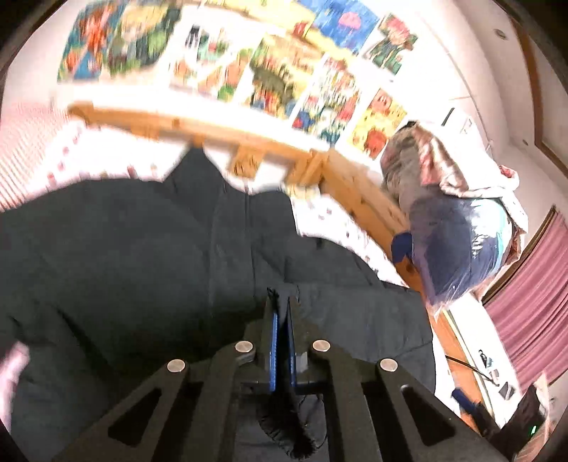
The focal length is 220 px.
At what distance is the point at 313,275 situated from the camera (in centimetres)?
29.4

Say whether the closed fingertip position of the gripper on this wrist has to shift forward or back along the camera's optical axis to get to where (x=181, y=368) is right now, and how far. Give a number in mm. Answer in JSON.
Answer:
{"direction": "back", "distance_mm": 67}

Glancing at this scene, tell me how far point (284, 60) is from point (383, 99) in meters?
0.54

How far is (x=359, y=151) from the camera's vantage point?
103.3cm

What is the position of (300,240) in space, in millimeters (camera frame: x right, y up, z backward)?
(31, 11, -336)

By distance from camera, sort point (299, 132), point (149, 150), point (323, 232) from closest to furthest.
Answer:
1. point (149, 150)
2. point (323, 232)
3. point (299, 132)

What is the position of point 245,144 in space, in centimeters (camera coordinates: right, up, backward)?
(-14.2, 41.1, -79.2)

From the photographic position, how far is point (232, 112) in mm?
730

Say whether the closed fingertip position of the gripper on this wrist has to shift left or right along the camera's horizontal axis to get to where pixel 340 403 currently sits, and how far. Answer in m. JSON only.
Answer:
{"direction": "right", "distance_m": 0.018}

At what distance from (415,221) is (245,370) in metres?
0.54

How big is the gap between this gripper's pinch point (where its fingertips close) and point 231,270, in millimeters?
142

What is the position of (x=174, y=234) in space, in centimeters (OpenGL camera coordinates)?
(-12.4, 1.6, -23.5)

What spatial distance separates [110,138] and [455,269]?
2.383ft

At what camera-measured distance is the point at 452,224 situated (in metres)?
0.38

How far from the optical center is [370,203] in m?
0.70

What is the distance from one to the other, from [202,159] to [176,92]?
601mm

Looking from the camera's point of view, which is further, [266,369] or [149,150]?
[149,150]

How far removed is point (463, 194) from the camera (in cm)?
35.4

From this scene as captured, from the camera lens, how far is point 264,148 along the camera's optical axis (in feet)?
2.72

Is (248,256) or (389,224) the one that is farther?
(389,224)

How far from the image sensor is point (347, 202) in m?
0.78

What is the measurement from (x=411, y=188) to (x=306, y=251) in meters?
0.39

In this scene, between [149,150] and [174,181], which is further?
[149,150]

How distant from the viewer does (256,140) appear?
79.5 centimetres

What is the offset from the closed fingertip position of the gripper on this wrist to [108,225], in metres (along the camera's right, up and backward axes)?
(-0.189, 0.060, -0.054)

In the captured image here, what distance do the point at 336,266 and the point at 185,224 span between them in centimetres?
21.8

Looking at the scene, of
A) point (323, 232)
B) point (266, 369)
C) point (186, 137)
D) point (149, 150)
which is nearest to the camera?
point (266, 369)
